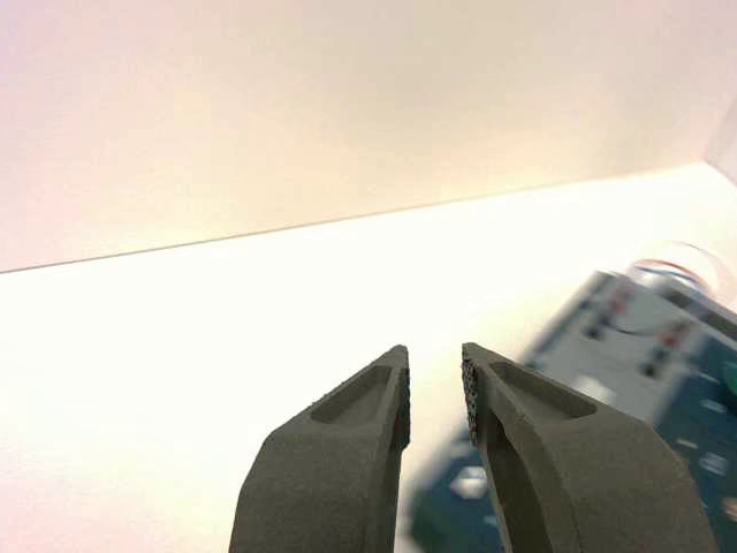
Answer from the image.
how far is it the spot at (318, 214) to the spot at (479, 255)
a: 331 millimeters b: 212 millimeters
Answer: b
how far is it the spot at (446, 130) to the spot at (122, 313)
a: 895 millimeters b: 419 millimeters
Answer: b
how far is it the spot at (120, 485) to the spot at (75, 228)
a: 291 millimeters b: 438 millimeters
Answer: a
Estimate how far from the lens the spot at (605, 110) is.
a: 641 millimeters b: 1292 millimeters
Answer: a
Is the spot at (122, 313) more distant from the camera than 400 millimeters?
a: Yes b: No
Answer: a
Find the depth of the spot at (446, 130).
a: 351 millimeters b: 599 millimeters
Answer: b
Depth reading at the spot at (479, 255)?
a: 294 millimeters b: 632 millimeters
Answer: b
Give me the depth of the spot at (318, 214).
a: 305 millimeters b: 642 millimeters
Answer: b
